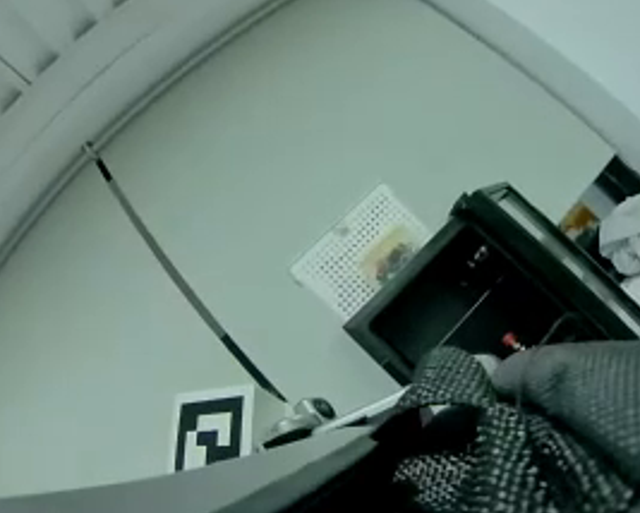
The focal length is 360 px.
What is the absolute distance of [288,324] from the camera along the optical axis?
133.9 centimetres

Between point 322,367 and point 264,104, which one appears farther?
point 264,104

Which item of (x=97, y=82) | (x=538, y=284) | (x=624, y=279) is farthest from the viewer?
(x=97, y=82)

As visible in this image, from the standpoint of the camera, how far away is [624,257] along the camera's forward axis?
1091 mm

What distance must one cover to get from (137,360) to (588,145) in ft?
6.927

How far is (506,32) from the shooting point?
1.334m

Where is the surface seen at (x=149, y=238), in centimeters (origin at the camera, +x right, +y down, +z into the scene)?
(-72.2, -7.2, 154.1)

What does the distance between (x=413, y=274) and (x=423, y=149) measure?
850 millimetres

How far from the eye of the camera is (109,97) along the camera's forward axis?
1616 millimetres

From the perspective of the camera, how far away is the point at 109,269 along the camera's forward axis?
154.7cm

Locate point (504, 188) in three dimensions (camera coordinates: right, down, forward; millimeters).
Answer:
(508, -195, 909)

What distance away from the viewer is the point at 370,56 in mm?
1554

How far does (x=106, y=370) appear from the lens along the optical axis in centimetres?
145.1

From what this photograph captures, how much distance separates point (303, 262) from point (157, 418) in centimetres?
97.7

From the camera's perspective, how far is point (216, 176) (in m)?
1.538

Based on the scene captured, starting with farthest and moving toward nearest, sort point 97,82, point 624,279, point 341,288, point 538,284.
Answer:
point 97,82
point 624,279
point 341,288
point 538,284

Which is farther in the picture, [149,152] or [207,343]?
[149,152]

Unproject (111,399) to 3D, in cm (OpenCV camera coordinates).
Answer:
(-87.5, 57.2, 142.2)

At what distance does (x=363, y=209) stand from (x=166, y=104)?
1315mm

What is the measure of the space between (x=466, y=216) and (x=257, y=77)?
4.352ft

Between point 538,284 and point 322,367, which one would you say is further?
point 322,367

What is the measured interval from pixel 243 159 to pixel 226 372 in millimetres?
850

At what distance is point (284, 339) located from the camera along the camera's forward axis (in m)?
1.332
